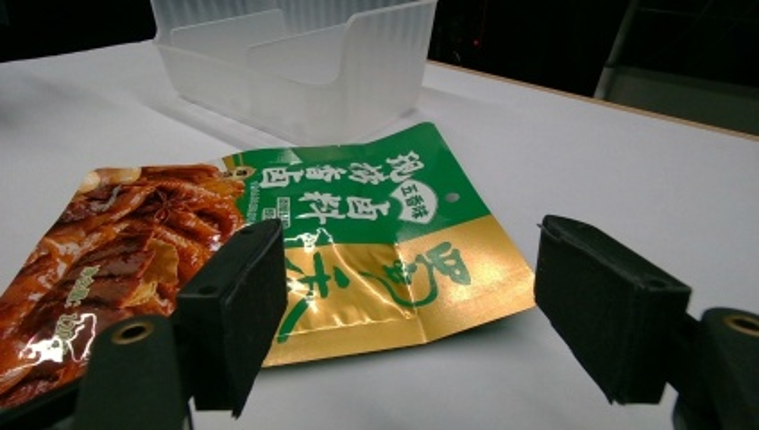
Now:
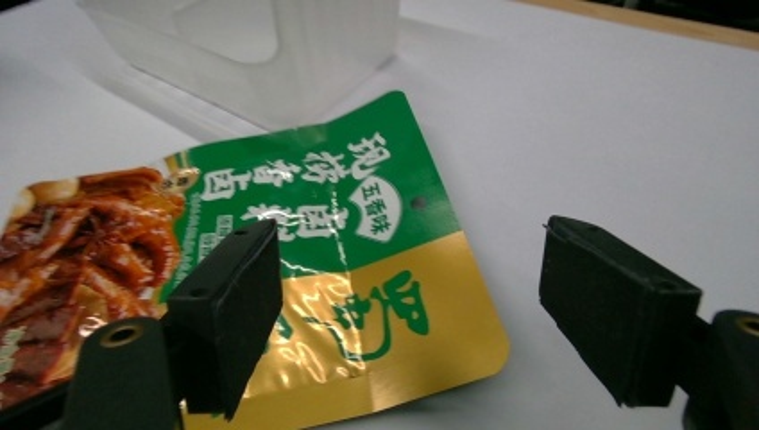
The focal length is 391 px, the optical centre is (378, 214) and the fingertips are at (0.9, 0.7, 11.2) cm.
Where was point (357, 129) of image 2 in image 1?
[393, 149]
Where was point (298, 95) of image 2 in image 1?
[342, 121]
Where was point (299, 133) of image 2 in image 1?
[342, 149]
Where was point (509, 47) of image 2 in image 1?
[509, 111]
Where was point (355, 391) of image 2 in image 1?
[408, 327]
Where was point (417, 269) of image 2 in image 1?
[456, 241]
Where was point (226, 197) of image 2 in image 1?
[282, 186]
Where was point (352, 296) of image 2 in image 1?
[398, 261]
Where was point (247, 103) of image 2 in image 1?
[299, 122]
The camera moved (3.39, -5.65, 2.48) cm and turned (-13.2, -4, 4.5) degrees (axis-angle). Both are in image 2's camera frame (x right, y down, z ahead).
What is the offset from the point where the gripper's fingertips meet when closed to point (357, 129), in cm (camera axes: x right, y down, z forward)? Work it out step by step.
Match in image 1: (393, 149)
Lens distortion: small
Without the rotation = (393, 149) rotated by (13.2, 4, -4.5) degrees = (413, 48)
Shift in y = 48 − 129 = -81 px
Pixels from centre = 48 − 214 = -166 px
Depth = (focal length × move down − pixels from centre × move ahead) / shift = (391 × (-5.65) − (-166) × 2.48) / (-81) = (-2209.15 − (-411.68)) / (-81) = -1797.47 / (-81) = 22.2 cm
Right of the camera = (x − centre x) × depth / focal length = (357 − 378) × 22.2 / 391 = -1.2 cm
Down from the camera = (y − centre y) × depth / focal length = (129 − 214) × 22.2 / 391 = -4.8 cm
Offset = (right, down, depth) − fingertips = (-1.2, -4.8, 22.2) − (0.9, 0.7, 11.2) = (-2.1, -5.5, 11.0) cm
Would the fingertips close on that exact spot? no
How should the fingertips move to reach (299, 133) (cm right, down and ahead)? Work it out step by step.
Match in image 1: (342, 149)
Lens distortion: small
Without the rotation = (342, 149) rotated by (13.2, 4, -4.5) degrees = (359, 54)
Shift in y = 54 − 133 = -79 px
Pixels from centre = 54 − 214 = -160 px
Depth = (focal length × move down − pixels from centre × move ahead) / shift = (391 × (-5.65) − (-160) × 2.48) / (-79) = (-2209.15 − (-396.8)) / (-79) = -1812.35 / (-79) = 22.9 cm
Right of the camera = (x − centre x) × depth / focal length = (299 − 378) × 22.9 / 391 = -4.6 cm
Down from the camera = (y − centre y) × depth / focal length = (133 − 214) × 22.9 / 391 = -4.7 cm
Offset = (right, down, depth) − fingertips = (-4.6, -4.7, 22.9) − (0.9, 0.7, 11.2) = (-5.5, -5.4, 11.7) cm
Would the fingertips close on that exact spot? no
